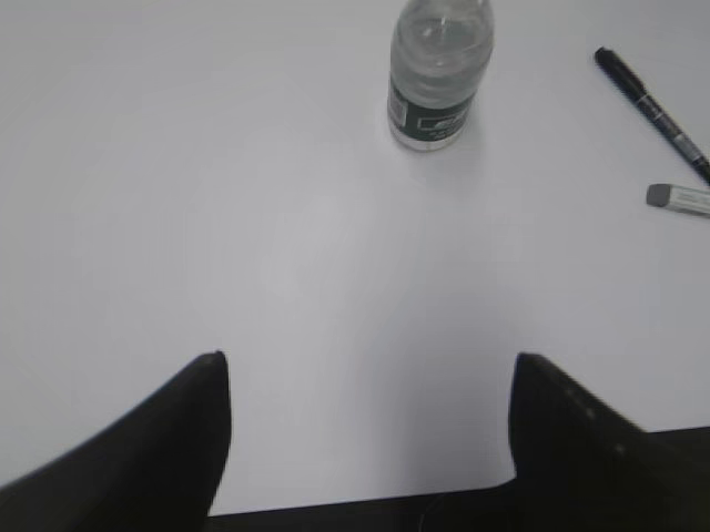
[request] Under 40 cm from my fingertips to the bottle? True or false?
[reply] True
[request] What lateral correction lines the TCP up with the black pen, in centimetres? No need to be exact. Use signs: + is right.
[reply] +19
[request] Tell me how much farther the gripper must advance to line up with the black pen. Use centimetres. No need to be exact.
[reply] 34
